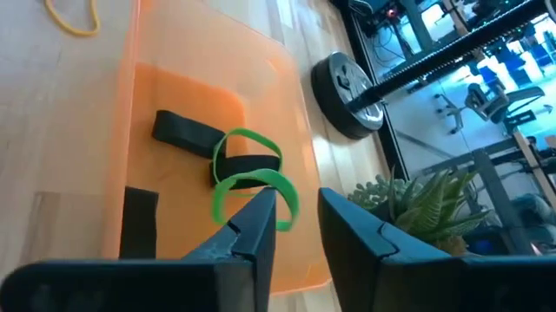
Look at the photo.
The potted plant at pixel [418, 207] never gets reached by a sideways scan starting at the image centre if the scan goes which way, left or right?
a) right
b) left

b) left

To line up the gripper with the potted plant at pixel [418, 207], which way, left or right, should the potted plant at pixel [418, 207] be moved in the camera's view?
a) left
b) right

a) left

